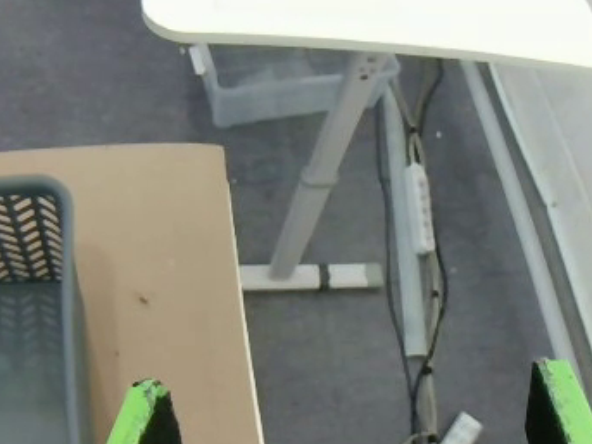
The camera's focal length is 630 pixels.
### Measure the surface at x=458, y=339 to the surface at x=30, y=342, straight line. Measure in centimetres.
122.9 cm

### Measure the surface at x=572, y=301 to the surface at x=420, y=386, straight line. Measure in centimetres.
49.4 cm

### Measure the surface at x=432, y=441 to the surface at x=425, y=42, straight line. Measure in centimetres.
98.0 cm

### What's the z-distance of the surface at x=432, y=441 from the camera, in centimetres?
134.0 cm

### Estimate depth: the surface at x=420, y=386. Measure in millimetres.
1401 mm

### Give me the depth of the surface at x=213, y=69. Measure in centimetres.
158.2 cm

